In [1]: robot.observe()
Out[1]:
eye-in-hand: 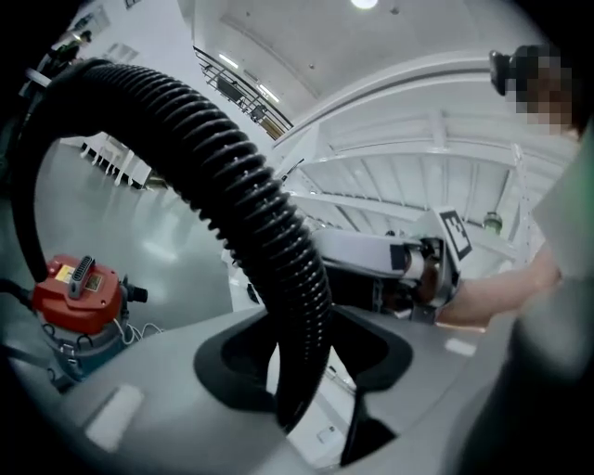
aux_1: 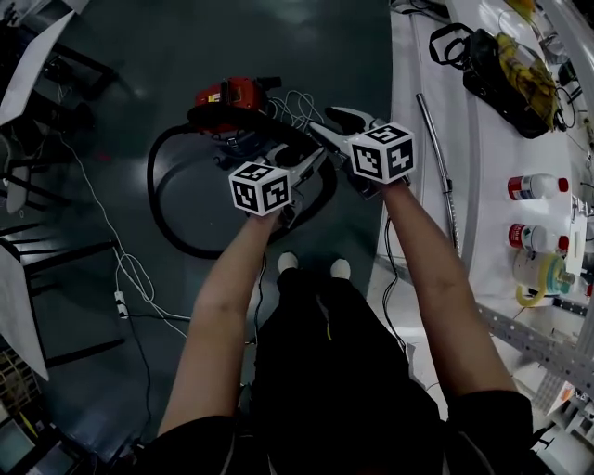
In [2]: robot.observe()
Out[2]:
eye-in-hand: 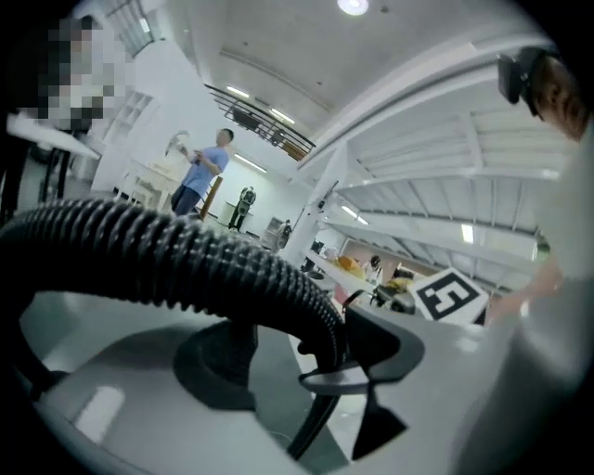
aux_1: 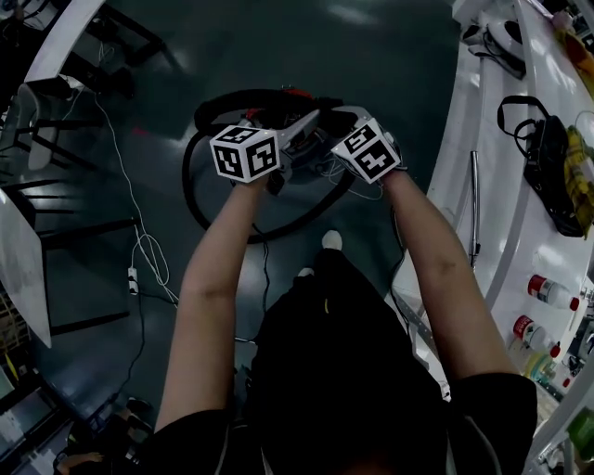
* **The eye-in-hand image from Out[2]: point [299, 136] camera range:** 3.93 m
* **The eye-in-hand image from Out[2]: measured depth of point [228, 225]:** 4.29 m
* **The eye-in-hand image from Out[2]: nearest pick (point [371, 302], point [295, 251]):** point [371, 302]
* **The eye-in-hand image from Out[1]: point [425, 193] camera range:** 0.80 m
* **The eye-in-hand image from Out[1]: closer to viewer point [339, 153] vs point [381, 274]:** point [381, 274]
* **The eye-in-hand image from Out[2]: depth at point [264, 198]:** 5.02 m
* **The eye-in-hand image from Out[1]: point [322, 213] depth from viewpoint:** 1.37 m
